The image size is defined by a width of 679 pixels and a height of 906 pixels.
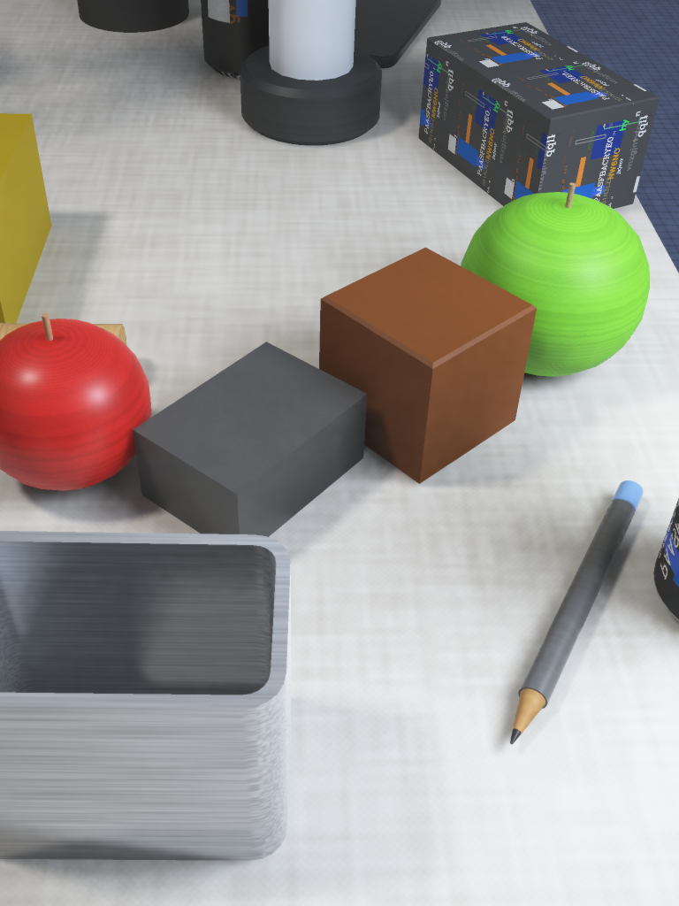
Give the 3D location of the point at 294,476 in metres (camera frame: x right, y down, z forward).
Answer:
(-0.016, 0.009, 0.371)

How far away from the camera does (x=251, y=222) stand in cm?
55.0

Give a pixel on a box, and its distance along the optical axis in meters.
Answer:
[533, 116], 0.523 meters

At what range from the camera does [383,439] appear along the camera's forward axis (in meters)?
0.402

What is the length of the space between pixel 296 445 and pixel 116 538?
106 mm

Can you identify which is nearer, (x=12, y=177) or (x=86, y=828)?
(x=86, y=828)

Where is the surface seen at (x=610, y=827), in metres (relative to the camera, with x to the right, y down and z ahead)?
(0.079, 0.109, 0.293)

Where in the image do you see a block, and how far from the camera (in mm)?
(251, 444), 364 mm

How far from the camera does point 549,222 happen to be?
410 millimetres

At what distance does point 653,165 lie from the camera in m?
2.631

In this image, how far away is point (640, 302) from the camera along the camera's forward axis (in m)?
0.419

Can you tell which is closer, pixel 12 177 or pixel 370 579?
pixel 370 579

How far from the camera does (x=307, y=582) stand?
360 mm

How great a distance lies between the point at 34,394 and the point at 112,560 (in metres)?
0.099

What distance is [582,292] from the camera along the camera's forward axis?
0.403m

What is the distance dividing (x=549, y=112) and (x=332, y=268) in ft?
0.449

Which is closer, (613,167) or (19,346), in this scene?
(19,346)

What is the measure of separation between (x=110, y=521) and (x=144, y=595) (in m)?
0.100

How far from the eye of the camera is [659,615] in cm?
35.3
